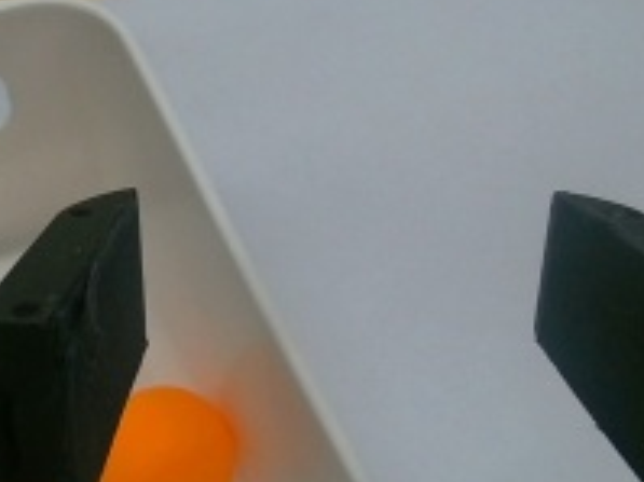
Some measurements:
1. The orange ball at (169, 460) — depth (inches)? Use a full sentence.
Seen from the camera, the orange ball at (169, 460) lies at a depth of 7.8 inches.
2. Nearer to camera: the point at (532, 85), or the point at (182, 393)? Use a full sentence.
Between the point at (532, 85) and the point at (182, 393), the one closer to the camera is the point at (182, 393).
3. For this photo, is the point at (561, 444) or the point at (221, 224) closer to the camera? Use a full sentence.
Looking at the point at (561, 444) and the point at (221, 224), the camera sits closer to the point at (221, 224).
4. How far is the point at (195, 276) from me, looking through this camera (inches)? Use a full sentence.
The estimated depth of the point at (195, 276) from the camera is 7.1 inches.
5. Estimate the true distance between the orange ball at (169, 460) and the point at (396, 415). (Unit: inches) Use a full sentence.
The orange ball at (169, 460) and the point at (396, 415) sit about 3.4 inches from each other.
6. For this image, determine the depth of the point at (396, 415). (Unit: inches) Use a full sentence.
The depth of the point at (396, 415) is 9.8 inches.
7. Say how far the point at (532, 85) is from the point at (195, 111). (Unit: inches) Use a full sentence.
The segment joining the point at (532, 85) and the point at (195, 111) has a length of 6.2 inches.
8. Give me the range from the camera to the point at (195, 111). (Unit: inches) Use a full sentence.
The range from the camera to the point at (195, 111) is 11.4 inches.
